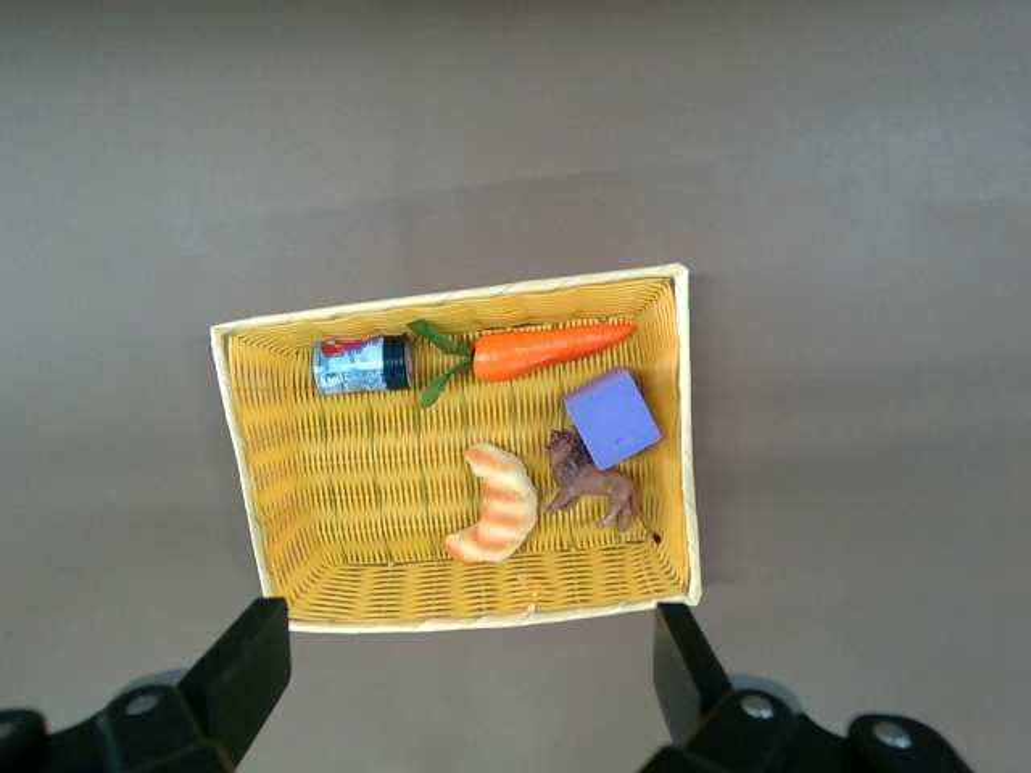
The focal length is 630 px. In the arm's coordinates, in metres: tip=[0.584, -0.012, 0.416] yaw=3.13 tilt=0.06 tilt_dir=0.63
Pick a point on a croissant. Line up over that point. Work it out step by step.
Croissant: at (503, 527)
Going straight down, the gripper lands at: (524, 385)
Offset right in the image: about -0.020 m
Offset up in the image: about -0.124 m
Image right, in the arm's axes = (cos(yaw), sin(yaw)) = (cos(3.13), sin(3.13)) = (-1.000, 0.012)
Image up, in the arm's axes = (-sin(yaw), cos(yaw)) = (-0.012, -1.000)
Move = offset right * image right + offset up * image up = -0.020 * (-1.000, 0.012) + (-0.124) * (-0.012, -1.000) = (0.021, 0.124) m
New position = tip + move = (0.584, -0.012) + (0.021, 0.124) = (0.605, 0.112) m
Length of the move = sqrt(0.021^2 + 0.124^2) = 0.126 m
Lined up to begin with (within 0.02 m)? 0.126 >= 0.02, so no
